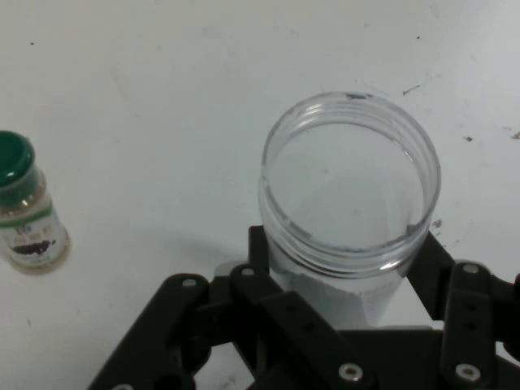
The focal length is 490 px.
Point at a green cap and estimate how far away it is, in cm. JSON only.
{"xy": [19, 175], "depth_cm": 25.5}
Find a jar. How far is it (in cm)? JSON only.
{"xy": [33, 235], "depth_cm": 29.2}
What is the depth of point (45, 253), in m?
0.311
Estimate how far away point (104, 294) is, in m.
0.321
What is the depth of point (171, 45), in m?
0.455
